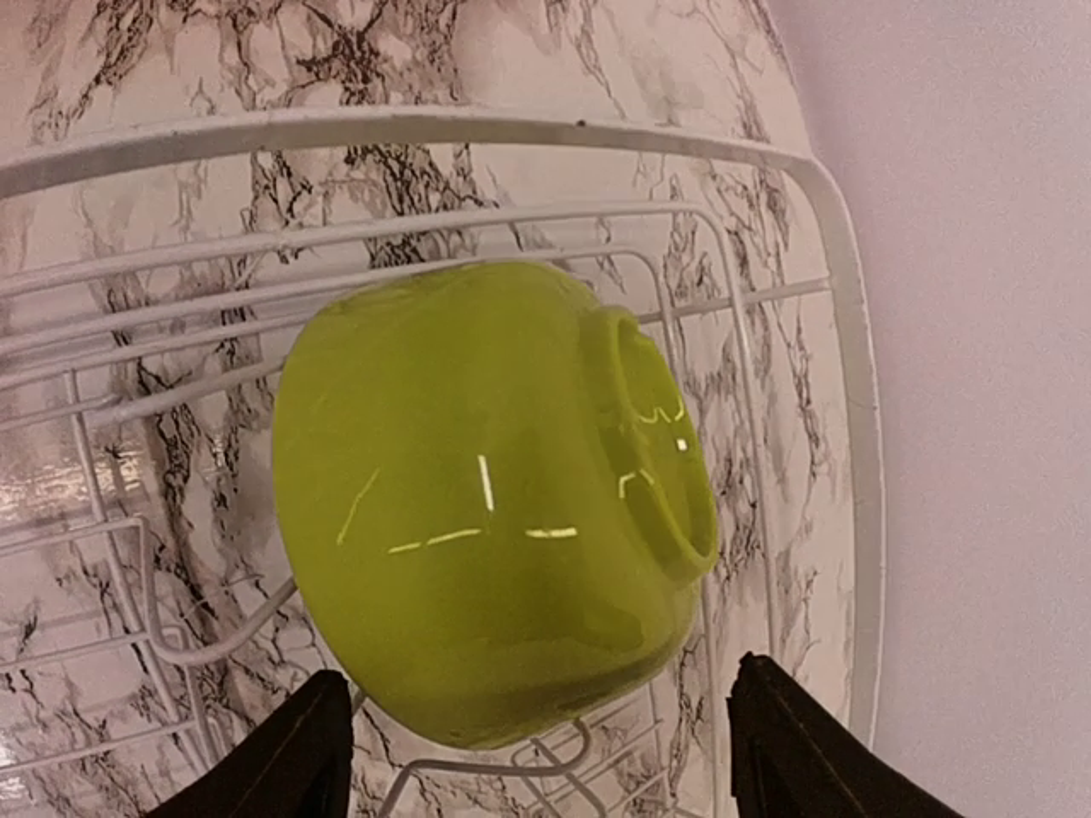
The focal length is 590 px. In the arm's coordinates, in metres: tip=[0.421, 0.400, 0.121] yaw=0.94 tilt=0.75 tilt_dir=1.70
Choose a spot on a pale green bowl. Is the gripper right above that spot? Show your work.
Pale green bowl: at (498, 515)
Spot straight below the gripper: (537, 702)
Error right in the image ≈ -0.010 m
Error up in the image ≈ 0.035 m
Image right, in the arm's axes = (cos(yaw), sin(yaw)) = (cos(0.94), sin(0.94)) = (0.590, 0.808)
Image up, in the arm's axes = (-sin(yaw), cos(yaw)) = (-0.808, 0.590)
Move = error right × image right + error up × image up = -0.010 × (0.590, 0.808) + 0.035 × (-0.808, 0.590) = (-0.034, 0.013) m
Target = tip + move = (0.421, 0.400) + (-0.034, 0.013) = (0.387, 0.413) m
Length of the move = √((-0.034)² + 0.013²) = 0.036 m
Lined up (within 0.02 m)? 0.036 ≥ 0.02, so no
